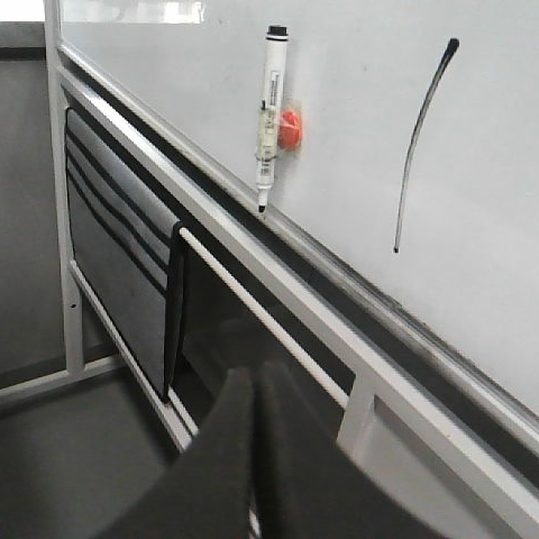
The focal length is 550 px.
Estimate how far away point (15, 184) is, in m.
1.04
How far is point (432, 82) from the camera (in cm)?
30.6
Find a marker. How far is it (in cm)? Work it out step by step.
Position in the image: (276, 36)
Edges: (260, 211), (278, 26)
Size in pixels = √((278 - 260)² + (211 - 26)²) = 186 px
Real size ≈ 13.8 cm
Distance from the camera = focal length × real size / size in pixels = 550 × 13.8 / 186 = 40.8 cm
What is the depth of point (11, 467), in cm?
122.8
